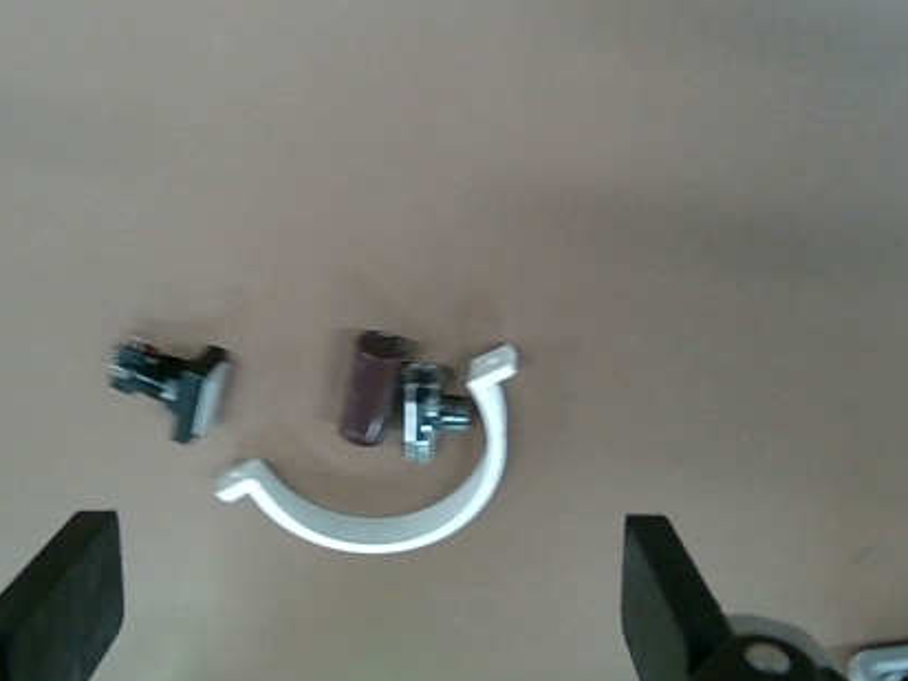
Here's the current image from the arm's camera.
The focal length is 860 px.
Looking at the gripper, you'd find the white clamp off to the left in this shot.
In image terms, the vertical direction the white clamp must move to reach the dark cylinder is up.
